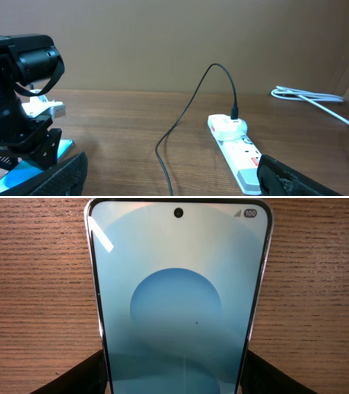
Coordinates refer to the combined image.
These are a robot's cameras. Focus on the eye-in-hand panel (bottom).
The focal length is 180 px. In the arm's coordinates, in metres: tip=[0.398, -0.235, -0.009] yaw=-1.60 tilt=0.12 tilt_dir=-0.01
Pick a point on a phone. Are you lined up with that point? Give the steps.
Phone: pixel (176, 291)
Spot straight below the gripper: (172, 359)
Offset right in the picture: about 0.001 m
Offset up in the picture: about 0.041 m
Picture right, in the arm's axes = (cos(yaw), sin(yaw)) = (cos(-1.60), sin(-1.60)) = (-0.029, -1.000)
Picture up, in the arm's axes = (-sin(yaw), cos(yaw)) = (1.000, -0.029)
Move = offset right * picture right + offset up * picture up = 0.001 * (-0.029, -1.000) + 0.041 * (1.000, -0.029) = (0.041, -0.002) m
Goal = tip + move = (0.398, -0.235) + (0.041, -0.002) = (0.439, -0.237) m
Distance to move = sqrt(0.041^2 + (-0.002)^2) = 0.041 m
Lined up (within 0.02 m)? 0.041 >= 0.02, so no
